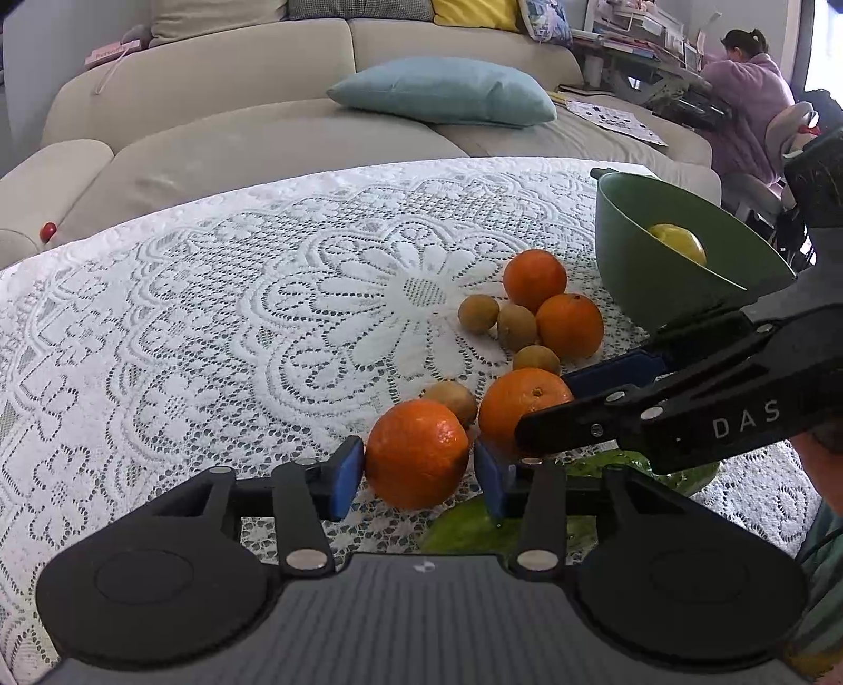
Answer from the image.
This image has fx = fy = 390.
Prompt: Verify: width of the orange fruit at (417, 448) > 2.1 cm?
Response: yes

Prompt: Determine the distance from the orange fruit at (417, 448) to the yellow fruit at (452, 391). In centimetres, please. Digits only.
Response: 5.6

Prompt: Estimate the distance from the camera to the green bowl at (657, 286). In centimetres, please. Digits only.
Response: 21.7

Prompt: Which sits further from the lens, the yellow fruit at (452, 391) or the orange fruit at (417, 448)?
Response: yellow fruit

